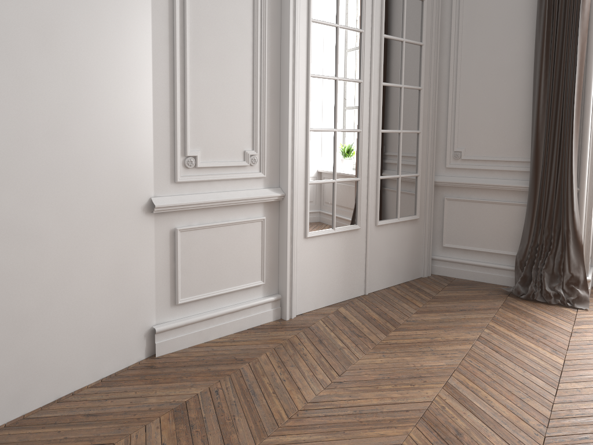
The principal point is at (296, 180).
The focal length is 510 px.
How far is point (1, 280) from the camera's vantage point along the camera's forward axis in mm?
1961

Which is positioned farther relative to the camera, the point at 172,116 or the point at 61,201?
the point at 172,116

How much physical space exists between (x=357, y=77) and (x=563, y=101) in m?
1.49

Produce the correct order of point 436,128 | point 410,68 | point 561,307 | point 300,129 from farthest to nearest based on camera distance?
point 436,128, point 410,68, point 561,307, point 300,129

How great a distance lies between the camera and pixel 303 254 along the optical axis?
3235 mm

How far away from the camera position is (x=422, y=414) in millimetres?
2109

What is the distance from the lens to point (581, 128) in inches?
142

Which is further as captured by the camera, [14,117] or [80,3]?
[80,3]

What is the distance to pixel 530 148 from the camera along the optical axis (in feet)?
12.5

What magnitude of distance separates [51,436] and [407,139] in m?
2.93

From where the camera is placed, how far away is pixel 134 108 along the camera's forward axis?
2446mm

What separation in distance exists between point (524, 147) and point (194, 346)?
2.75m

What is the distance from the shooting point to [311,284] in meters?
3.30

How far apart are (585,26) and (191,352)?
3.26 m

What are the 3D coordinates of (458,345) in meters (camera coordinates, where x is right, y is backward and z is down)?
(0.89, -2.81, 0.90)

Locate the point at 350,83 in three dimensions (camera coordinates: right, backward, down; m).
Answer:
(0.36, -3.41, -0.65)

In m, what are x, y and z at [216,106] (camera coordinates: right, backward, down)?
(-0.43, -2.79, -0.41)

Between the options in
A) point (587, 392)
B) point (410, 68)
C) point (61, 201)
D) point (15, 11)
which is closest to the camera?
point (15, 11)

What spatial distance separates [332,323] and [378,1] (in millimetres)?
2174

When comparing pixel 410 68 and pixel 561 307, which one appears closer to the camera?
pixel 561 307

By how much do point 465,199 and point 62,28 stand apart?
3.13 metres

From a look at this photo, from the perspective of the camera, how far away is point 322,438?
76.0 inches

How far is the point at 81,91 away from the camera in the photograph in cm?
220
